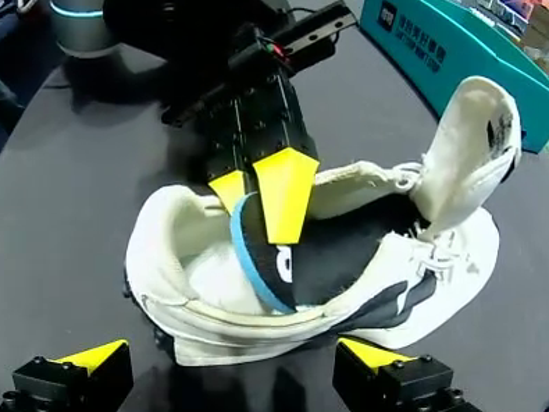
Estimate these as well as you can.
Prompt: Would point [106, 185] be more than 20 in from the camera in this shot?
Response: nope

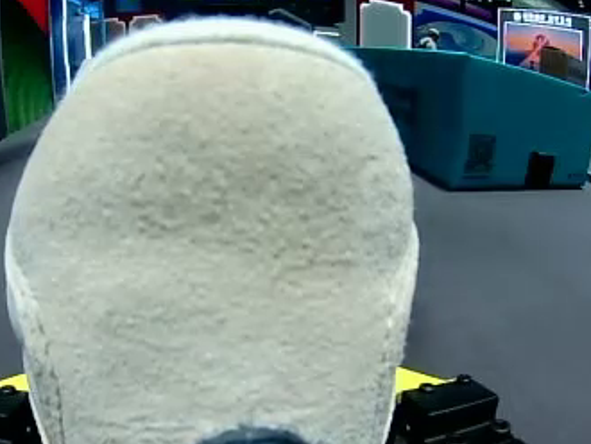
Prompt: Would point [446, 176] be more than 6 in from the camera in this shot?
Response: yep

